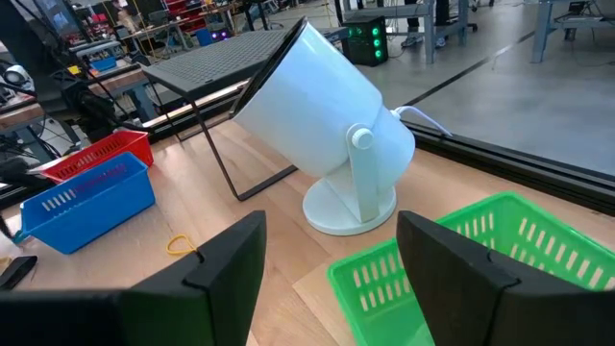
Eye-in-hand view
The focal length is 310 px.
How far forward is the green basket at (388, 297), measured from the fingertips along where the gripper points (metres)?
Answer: 0.091 metres.
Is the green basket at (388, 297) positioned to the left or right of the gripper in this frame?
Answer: Right.
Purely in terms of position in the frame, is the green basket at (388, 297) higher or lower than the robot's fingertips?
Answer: Lower.
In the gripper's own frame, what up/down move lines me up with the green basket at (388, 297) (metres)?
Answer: 0.115 metres down.
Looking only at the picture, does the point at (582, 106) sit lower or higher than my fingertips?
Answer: Higher.
